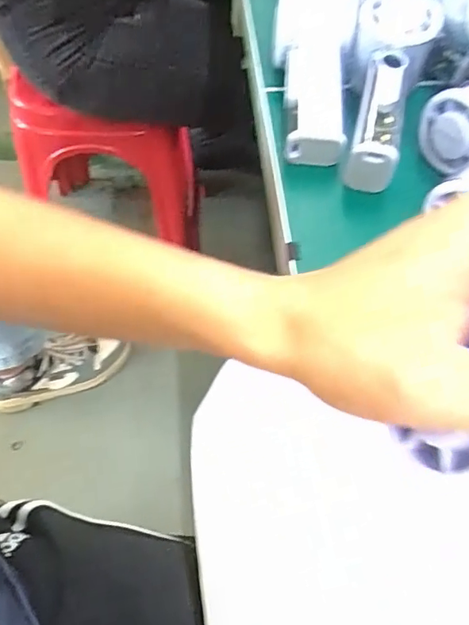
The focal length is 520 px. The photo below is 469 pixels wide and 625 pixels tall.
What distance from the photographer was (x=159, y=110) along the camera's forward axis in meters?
0.839

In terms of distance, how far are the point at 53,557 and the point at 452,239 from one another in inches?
14.11

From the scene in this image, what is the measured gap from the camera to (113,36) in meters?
0.722

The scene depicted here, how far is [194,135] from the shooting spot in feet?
2.945

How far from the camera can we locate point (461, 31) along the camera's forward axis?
1.210ft

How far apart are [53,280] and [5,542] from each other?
234 millimetres

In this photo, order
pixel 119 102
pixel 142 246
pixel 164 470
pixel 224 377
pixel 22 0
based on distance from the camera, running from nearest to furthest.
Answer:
pixel 142 246
pixel 224 377
pixel 22 0
pixel 119 102
pixel 164 470

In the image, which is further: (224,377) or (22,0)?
(22,0)

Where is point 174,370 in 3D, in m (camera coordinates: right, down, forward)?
(-0.121, 0.118, 1.057)

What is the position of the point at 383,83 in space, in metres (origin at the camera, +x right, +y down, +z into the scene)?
(0.102, -0.156, 0.360)

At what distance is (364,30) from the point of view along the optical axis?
0.389 metres

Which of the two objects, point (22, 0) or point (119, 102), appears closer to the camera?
point (22, 0)

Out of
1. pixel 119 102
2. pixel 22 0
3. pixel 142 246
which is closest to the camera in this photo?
pixel 142 246

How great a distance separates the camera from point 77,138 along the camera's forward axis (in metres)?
0.881

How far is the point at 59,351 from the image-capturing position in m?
1.000

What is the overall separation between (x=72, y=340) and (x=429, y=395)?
95.6 cm

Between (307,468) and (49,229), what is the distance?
220mm

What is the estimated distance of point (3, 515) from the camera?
1.388 feet

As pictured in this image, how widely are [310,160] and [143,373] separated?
2.499 ft

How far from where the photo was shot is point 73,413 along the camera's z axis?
1.052 m

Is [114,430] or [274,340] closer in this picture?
[274,340]

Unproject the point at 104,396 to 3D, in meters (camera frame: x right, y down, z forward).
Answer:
(-0.266, 0.172, 1.061)

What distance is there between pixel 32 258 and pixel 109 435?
875mm
